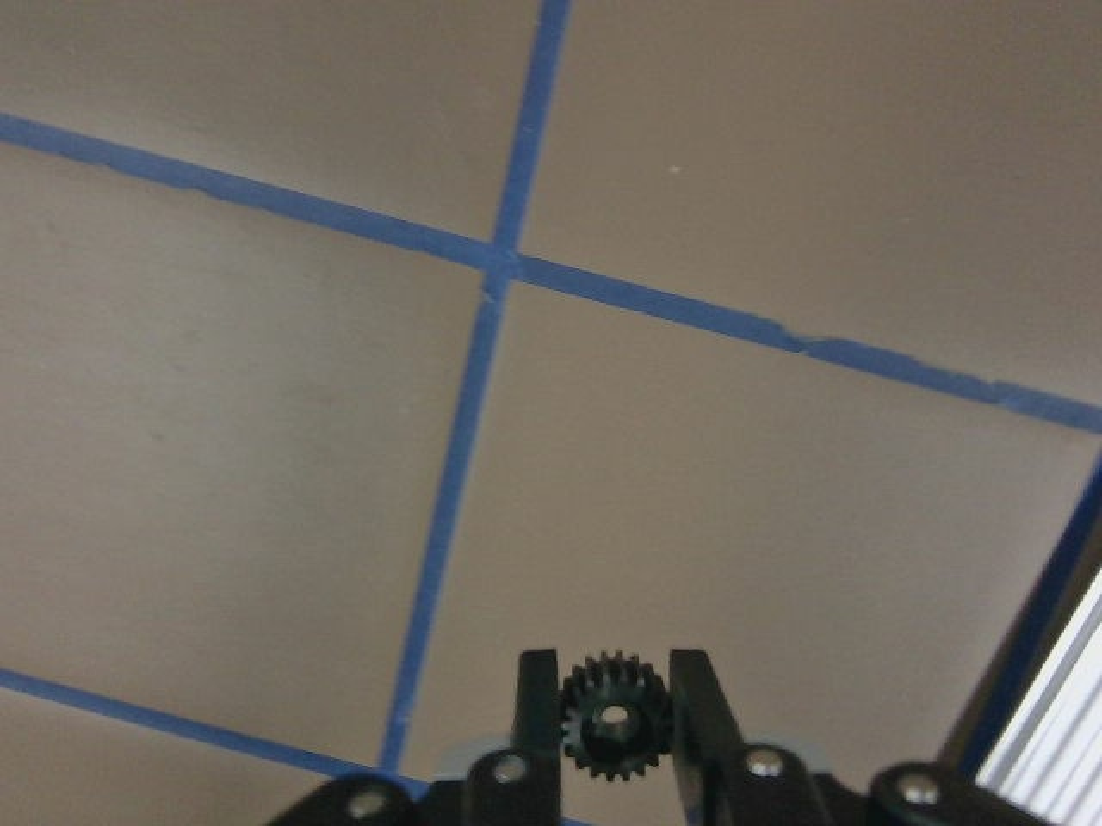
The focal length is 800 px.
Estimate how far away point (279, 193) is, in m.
0.295
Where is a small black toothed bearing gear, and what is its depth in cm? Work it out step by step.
Location: (617, 723)
Edge pixels: (616, 653), (616, 776)
Apparent size = 776 - 653 = 123 px
Real size ≈ 2.2 cm
Distance = focal length * real size / apparent size = 800 * 2.2 / 123 = 14.3 cm
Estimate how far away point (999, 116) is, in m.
0.271
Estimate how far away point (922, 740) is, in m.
0.336
